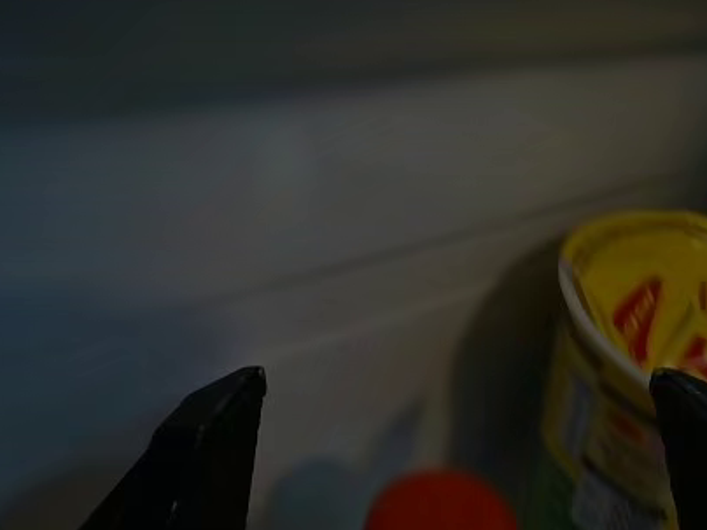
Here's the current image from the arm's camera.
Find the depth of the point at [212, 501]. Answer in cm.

8.3 cm from the camera.

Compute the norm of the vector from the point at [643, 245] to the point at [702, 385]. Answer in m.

I get 0.144 m.

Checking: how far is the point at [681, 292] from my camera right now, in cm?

I'd estimate 22.3 cm.

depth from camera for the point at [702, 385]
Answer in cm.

Estimated at 9.5 cm.

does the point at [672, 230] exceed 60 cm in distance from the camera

No

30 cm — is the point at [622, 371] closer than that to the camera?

Yes

